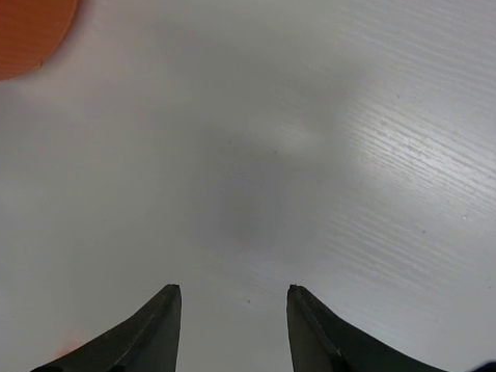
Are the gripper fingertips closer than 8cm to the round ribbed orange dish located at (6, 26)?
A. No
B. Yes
A
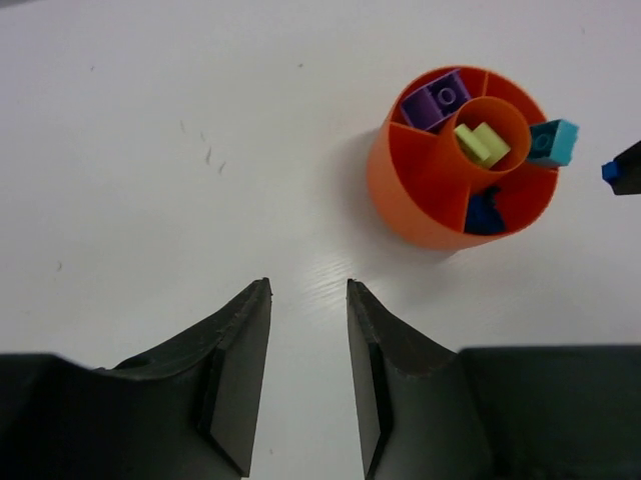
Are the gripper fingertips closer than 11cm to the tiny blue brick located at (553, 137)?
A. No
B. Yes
A
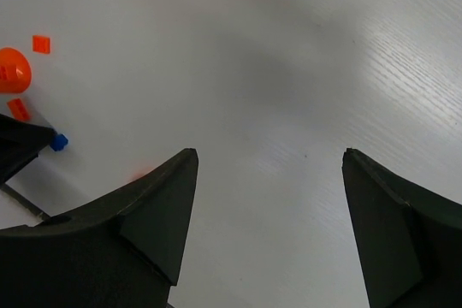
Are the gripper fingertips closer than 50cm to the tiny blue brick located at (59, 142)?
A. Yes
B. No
A
